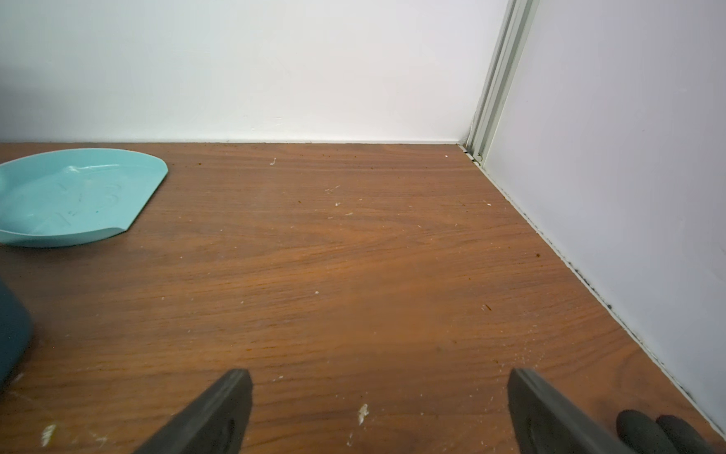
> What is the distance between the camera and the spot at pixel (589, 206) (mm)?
325
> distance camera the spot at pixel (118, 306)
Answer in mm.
212
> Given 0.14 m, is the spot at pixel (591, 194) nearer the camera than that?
nope
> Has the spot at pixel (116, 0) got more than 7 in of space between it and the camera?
yep
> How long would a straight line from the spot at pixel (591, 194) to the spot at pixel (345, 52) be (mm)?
368
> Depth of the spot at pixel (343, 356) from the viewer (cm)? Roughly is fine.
20
